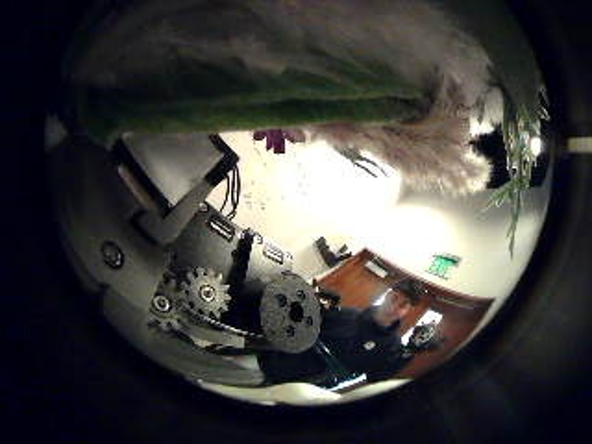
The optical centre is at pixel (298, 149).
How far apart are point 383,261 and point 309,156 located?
1.30 m

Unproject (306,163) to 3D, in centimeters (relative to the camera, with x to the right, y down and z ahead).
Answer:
(6.8, 11.5, 118.1)

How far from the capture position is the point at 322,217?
1206 millimetres

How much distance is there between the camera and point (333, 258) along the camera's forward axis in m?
1.19

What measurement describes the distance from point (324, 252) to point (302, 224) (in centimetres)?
41.9

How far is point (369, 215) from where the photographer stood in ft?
4.61

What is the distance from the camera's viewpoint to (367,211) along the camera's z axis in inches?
54.93

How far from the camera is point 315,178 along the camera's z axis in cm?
120.1

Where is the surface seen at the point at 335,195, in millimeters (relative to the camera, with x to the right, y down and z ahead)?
(354, 424, 1260)

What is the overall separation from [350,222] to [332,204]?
0.35 metres

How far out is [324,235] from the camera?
1203mm

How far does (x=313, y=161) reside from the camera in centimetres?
120.5

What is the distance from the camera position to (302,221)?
1140 millimetres

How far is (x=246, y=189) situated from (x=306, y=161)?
52.8cm

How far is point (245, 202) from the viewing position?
100.1 centimetres

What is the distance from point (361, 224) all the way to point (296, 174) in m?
0.98

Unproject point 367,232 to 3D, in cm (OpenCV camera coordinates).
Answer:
(81.3, 96.6, 139.5)
